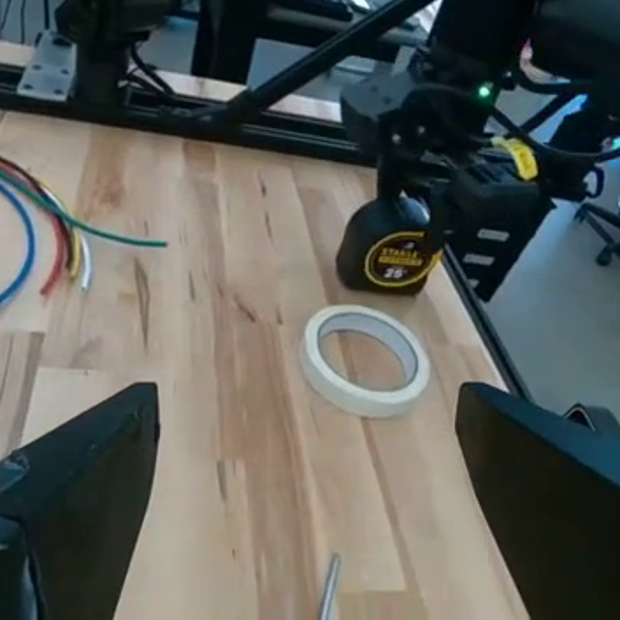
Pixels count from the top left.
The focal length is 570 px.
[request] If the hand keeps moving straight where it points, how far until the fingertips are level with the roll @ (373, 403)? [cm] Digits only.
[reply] 25.7
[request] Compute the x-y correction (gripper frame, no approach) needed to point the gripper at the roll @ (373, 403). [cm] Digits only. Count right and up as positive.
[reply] +6.4, -14.3
